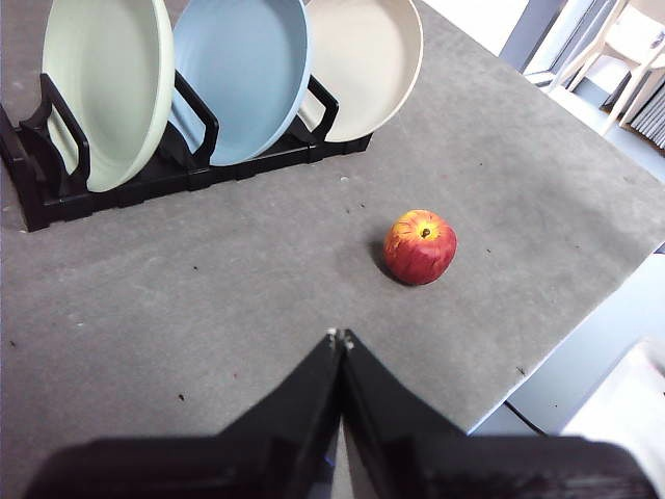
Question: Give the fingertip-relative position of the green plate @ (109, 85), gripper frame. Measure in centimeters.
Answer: left by 21 cm, up by 6 cm and forward by 34 cm

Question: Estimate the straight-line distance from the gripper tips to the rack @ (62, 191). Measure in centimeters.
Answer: about 38 cm

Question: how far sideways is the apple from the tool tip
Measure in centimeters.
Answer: right by 8 cm

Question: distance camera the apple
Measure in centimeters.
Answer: about 46 cm

